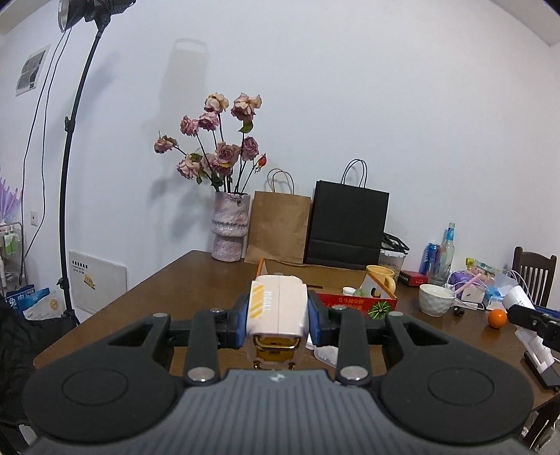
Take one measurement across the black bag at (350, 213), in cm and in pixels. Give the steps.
Real size ≈ 26.3 cm
Endpoints: (311, 208), (385, 219)
Size in the image = √((385 − 311)² + (219 − 208)²) = 75 px
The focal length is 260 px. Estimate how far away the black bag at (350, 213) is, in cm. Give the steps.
Distance = focal length × real size ÷ size in the image = 260 × 26.3 ÷ 75 = 91.2 cm
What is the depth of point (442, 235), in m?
0.963
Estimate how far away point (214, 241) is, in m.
0.943
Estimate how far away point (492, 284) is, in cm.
77.0
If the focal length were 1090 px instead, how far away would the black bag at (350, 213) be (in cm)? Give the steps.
Distance = focal length × real size ÷ size in the image = 1090 × 26.3 ÷ 75 = 382.2 cm
